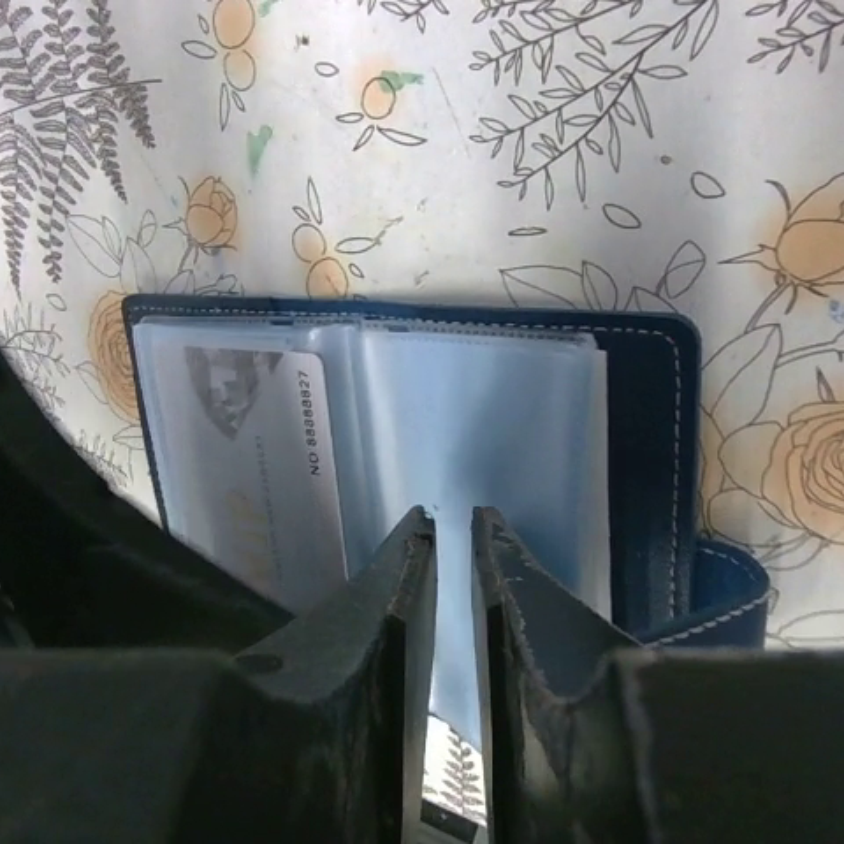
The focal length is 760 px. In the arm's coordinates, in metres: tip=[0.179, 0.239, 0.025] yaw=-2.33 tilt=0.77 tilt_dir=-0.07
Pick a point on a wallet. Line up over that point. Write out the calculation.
Wallet: at (338, 412)
Spot straight below the gripper: (472, 511)
Gap right in the image ≈ -0.034 m
Gap up in the image ≈ 0.016 m
Image right, in the arm's axes = (cos(yaw), sin(yaw)) = (cos(-2.33), sin(-2.33)) = (-0.688, -0.725)
Image up, in the arm's axes = (-sin(yaw), cos(yaw)) = (0.725, -0.688)
Move = gap right × image right + gap up × image up = -0.034 × (-0.688, -0.725) + 0.016 × (0.725, -0.688) = (0.035, 0.014) m
Target = tip + move = (0.179, 0.239) + (0.035, 0.014) = (0.214, 0.253) m
Length of the move = √(0.035² + 0.014²) = 0.038 m
Lined up before moving (within 0.02 m)? 0.038 ≥ 0.02, so no
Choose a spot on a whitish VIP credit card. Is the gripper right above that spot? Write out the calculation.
Whitish VIP credit card: at (266, 531)
Spot straight below the gripper: (472, 511)
Gap right in the image ≈ -0.058 m
Gap up in the image ≈ -0.018 m
Image right, in the arm's axes = (cos(yaw), sin(yaw)) = (cos(-2.33), sin(-2.33)) = (-0.688, -0.725)
Image up, in the arm's axes = (-sin(yaw), cos(yaw)) = (0.725, -0.688)
Move = gap right × image right + gap up × image up = -0.058 × (-0.688, -0.725) + (-0.018) × (0.725, -0.688) = (0.027, 0.054) m
Target = tip + move = (0.179, 0.239) + (0.027, 0.054) = (0.206, 0.293) m
Length of the move = √(0.027² + 0.054²) = 0.060 m
Lined up (within 0.02 m)? 0.060 ≥ 0.02, so no
